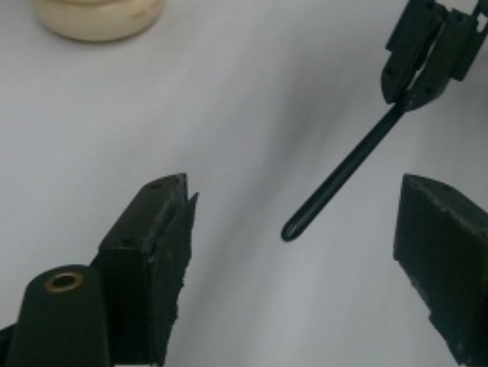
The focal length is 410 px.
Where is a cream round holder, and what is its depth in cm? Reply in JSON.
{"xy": [109, 21], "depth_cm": 28.2}
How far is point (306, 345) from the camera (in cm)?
20.2
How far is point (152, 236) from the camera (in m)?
0.076
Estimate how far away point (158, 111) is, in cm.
27.1
